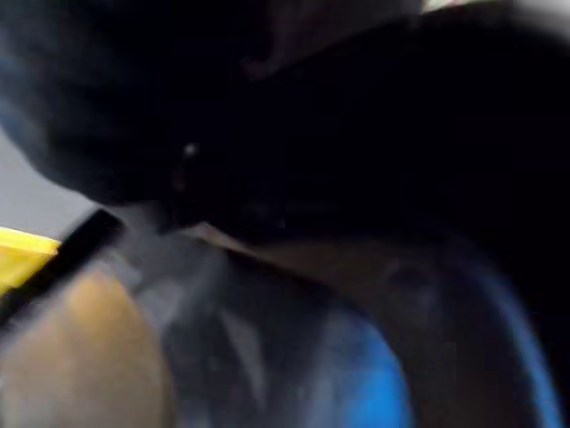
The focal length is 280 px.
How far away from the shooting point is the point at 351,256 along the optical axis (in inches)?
3.16

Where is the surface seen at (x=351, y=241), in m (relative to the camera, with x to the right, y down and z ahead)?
(0.023, 0.004, 0.081)

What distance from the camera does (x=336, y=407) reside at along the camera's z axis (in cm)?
6.6

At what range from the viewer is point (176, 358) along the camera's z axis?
118 mm

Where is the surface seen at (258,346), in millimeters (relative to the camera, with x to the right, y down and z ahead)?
(-3, 33, 78)

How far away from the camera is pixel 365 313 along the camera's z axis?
0.07 meters

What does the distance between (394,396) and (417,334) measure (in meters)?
0.01

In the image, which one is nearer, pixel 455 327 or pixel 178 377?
pixel 455 327

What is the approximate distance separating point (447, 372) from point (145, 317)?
125mm

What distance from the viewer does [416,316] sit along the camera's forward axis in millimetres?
72

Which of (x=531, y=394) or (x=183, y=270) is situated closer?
(x=531, y=394)

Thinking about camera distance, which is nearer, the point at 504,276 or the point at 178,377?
the point at 504,276

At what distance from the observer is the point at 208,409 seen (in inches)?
4.86

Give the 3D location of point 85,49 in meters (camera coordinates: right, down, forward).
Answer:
(-0.043, -0.041, 0.065)

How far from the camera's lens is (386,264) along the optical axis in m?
0.08

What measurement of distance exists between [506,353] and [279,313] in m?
0.05

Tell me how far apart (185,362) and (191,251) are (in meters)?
0.05

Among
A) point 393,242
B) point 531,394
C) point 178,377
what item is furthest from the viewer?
point 178,377

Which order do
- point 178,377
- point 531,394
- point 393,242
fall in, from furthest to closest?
point 178,377 > point 393,242 > point 531,394

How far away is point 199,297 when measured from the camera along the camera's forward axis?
0.12 meters

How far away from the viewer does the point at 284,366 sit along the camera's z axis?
74mm

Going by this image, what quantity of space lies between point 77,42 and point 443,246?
0.10 metres

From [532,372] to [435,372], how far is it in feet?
0.06
